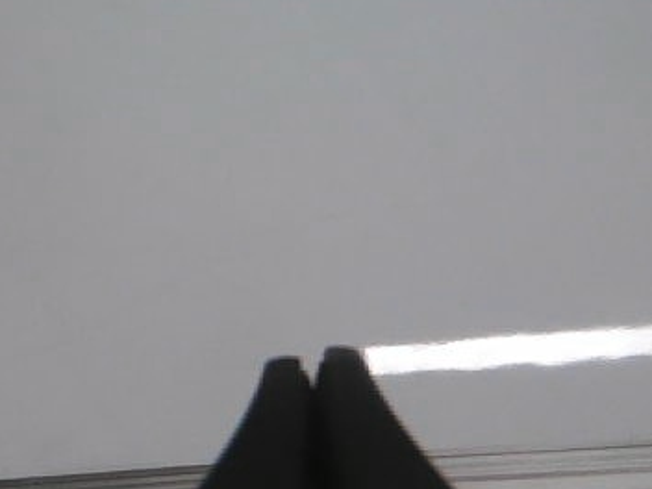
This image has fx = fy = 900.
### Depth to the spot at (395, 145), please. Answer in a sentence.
The camera is separated from the spot at (395, 145) by 342mm.

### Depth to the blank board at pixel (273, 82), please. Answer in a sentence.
The camera is separated from the blank board at pixel (273, 82) by 353mm.

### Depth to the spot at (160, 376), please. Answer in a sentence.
The camera is separated from the spot at (160, 376) by 343mm.

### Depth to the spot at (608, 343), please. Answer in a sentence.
The camera is separated from the spot at (608, 343) by 320mm.

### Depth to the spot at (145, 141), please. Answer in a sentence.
The camera is separated from the spot at (145, 141) by 358mm.

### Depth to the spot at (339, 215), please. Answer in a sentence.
The camera is separated from the spot at (339, 215) by 341mm.

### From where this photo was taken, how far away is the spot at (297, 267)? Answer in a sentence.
The spot at (297, 267) is at a depth of 341mm.

